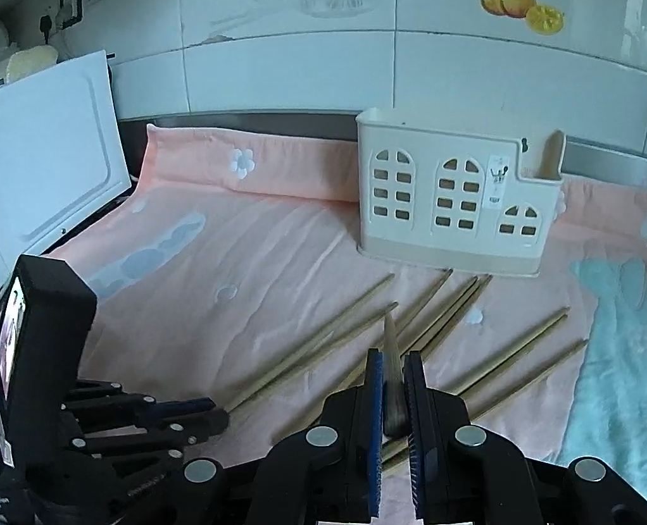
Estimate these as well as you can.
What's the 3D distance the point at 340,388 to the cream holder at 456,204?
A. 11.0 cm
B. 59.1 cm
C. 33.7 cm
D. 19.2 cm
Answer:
D
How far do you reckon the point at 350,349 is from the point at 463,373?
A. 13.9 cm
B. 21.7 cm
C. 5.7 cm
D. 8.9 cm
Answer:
D
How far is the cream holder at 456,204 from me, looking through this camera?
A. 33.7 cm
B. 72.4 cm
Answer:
A
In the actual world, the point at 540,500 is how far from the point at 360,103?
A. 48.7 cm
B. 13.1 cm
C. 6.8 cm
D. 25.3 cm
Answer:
A
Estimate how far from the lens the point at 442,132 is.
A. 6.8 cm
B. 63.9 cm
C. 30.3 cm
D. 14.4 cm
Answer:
C
